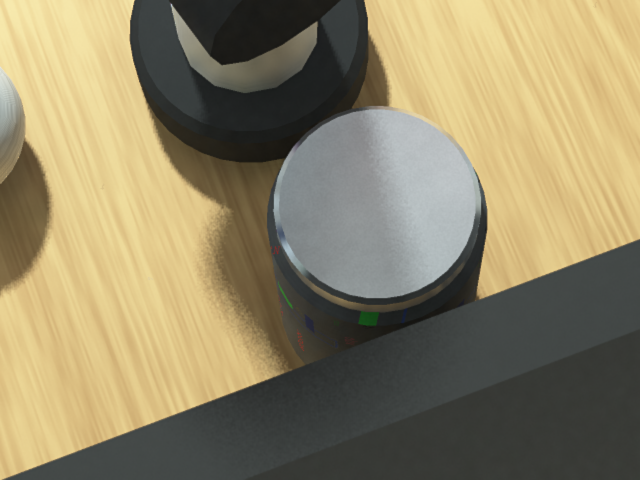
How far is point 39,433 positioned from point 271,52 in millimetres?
187

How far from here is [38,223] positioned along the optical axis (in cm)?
100.3

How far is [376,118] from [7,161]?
0.190 m

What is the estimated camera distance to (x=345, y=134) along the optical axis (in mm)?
851

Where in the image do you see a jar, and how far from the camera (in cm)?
[373, 229], 84.1 cm

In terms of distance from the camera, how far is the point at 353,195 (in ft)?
2.772

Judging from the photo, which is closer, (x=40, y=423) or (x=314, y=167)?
(x=314, y=167)

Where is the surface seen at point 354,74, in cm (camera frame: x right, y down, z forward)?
(1.4, -6.9, 98.3)

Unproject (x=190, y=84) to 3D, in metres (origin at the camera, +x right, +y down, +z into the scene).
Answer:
(-0.054, -0.065, 0.981)

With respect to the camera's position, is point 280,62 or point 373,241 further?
point 280,62

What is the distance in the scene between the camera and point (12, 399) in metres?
0.983

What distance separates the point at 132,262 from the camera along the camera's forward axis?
3.271 ft

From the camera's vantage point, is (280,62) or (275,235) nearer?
(275,235)

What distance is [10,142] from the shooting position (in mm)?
966

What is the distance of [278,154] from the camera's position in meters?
0.997

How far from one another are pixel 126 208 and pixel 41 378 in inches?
3.19

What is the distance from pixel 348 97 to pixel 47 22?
140 mm

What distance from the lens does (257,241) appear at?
0.998m
